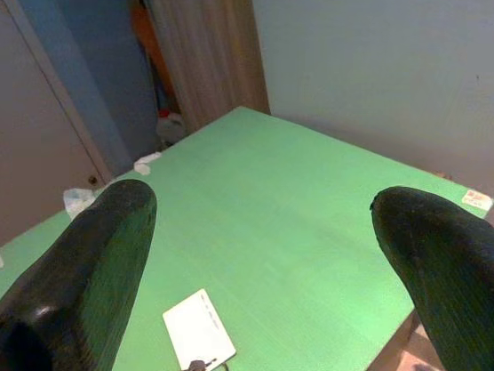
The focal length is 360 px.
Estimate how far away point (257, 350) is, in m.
0.325
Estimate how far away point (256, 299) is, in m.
0.366
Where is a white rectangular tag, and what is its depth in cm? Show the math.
Position in the image: (197, 332)
Endpoints: (173, 346), (221, 322)
Size in the image = √((221 − 173)² + (346 − 322)²) = 54 px
Physical size ≈ 5.0 cm
Distance = focal length × physical size ÷ size in the image = 360 × 5.0 ÷ 54 = 33.3 cm
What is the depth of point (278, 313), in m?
0.349
